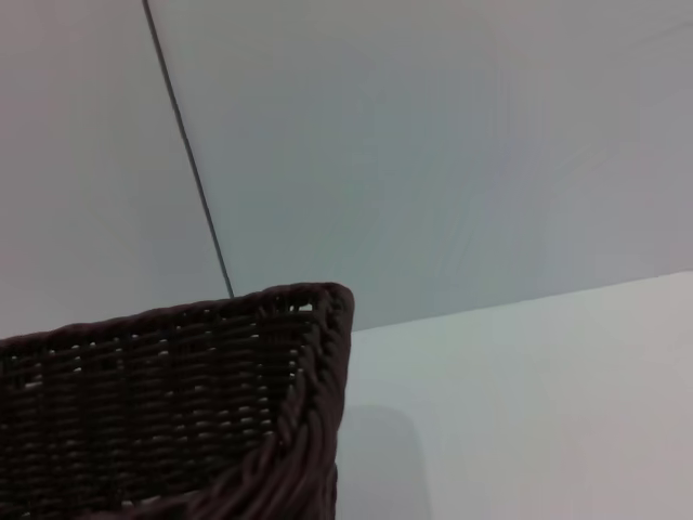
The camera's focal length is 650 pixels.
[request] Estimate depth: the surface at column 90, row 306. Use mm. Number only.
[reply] 528
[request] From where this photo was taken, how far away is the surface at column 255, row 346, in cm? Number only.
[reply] 34
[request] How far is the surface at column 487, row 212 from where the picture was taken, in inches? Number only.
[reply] 19
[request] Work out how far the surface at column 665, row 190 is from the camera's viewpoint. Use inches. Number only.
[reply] 19
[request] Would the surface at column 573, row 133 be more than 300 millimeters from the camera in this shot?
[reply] Yes.
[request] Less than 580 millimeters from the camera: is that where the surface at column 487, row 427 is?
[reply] Yes.
